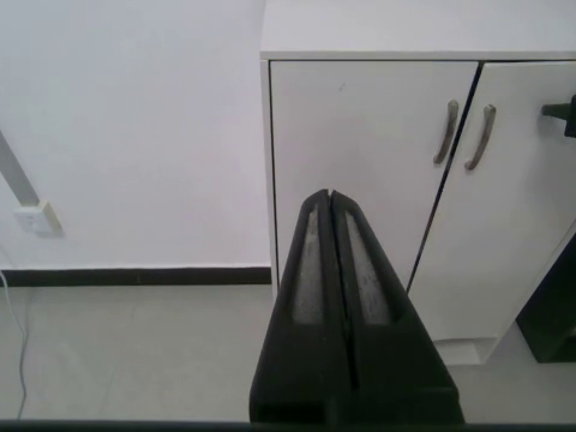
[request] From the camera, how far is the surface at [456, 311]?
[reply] 81.9 cm
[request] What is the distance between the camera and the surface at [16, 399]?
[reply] 94.5 cm
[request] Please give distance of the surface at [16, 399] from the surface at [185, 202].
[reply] 61.6 cm
